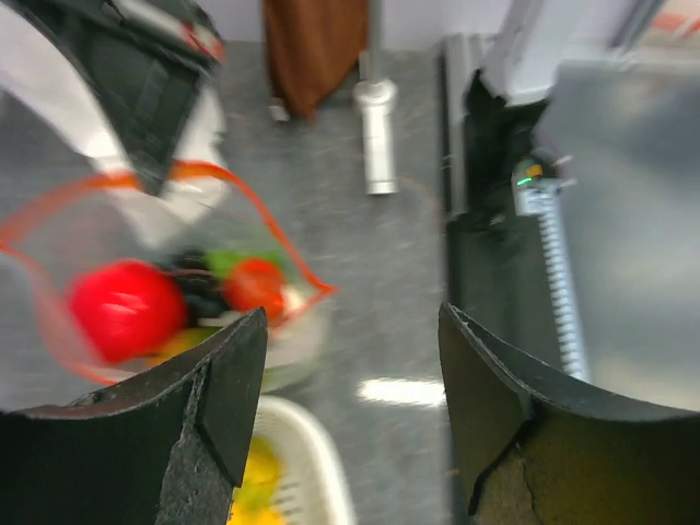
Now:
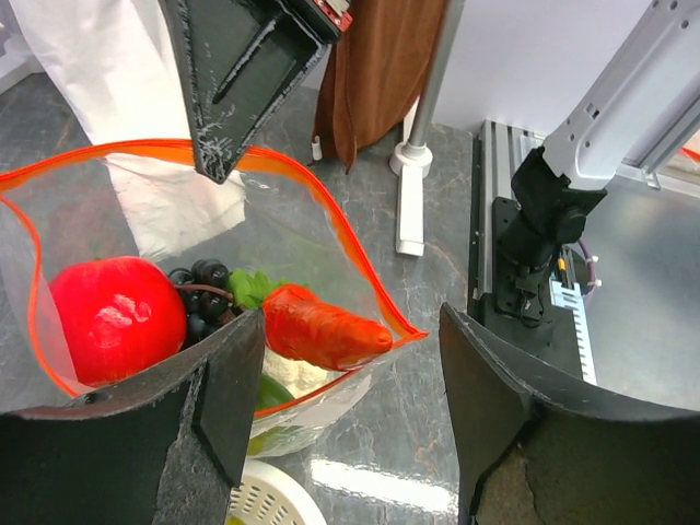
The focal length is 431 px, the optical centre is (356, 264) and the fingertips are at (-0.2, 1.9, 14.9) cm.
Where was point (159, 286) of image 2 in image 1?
[151, 279]
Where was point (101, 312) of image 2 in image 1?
[108, 309]
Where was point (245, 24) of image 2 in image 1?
[140, 68]
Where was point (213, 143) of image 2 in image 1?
[144, 167]
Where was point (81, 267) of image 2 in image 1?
[86, 277]
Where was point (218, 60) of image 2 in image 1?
[127, 102]
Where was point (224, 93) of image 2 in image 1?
[140, 127]
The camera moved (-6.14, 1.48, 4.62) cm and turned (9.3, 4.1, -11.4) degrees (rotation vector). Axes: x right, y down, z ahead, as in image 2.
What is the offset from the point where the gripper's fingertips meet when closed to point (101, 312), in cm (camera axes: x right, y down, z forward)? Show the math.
Match in image 1: (108, 309)
Lens distortion: small
With the camera's turn undone = (108, 309) rotated by (-9.3, -4.1, 11.4) degrees = (48, 328)
Parallax in x = 48 - 101 = -53 px
Pixels from centre = 48 - 356 = -308 px
Depth = (focal length * move right - pixels from centre * move ahead) / parallax = (431 * (-6.14) - (-308) * 4.62) / (-53) = (-2646.34 - (-1422.96)) / (-53) = -1223.38 / (-53) = 23.1 cm
Right of the camera ~ -13.8 cm
Down from the camera ~ 2.6 cm
From the fingertips = (right, down, depth) - fingertips = (-13.8, 2.6, 23.1) - (-0.2, 1.9, 14.9) = (-13.6, 0.7, 8.2) cm
Is that point where the fingertips would close? no
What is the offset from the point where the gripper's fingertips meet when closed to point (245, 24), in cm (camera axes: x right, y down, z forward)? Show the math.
Match in image 1: (140, 68)
Lens distortion: small
With the camera's turn undone = (140, 68) rotated by (-9.3, -4.1, 11.4) degrees = (152, 102)
Parallax in x = 152 - 245 = -93 px
Pixels from centre = 152 - 356 = -204 px
Depth = (focal length * move right - pixels from centre * move ahead) / parallax = (431 * (-6.14) - (-204) * 4.62) / (-93) = (-2646.34 - (-942.48)) / (-93) = -1703.86 / (-93) = 18.3 cm
Right of the camera ~ -4.8 cm
Down from the camera ~ -10.3 cm
From the fingertips = (right, down, depth) - fingertips = (-4.8, -10.3, 18.3) - (-0.2, 1.9, 14.9) = (-4.6, -12.2, 3.4) cm
Is that point where the fingertips would close? no
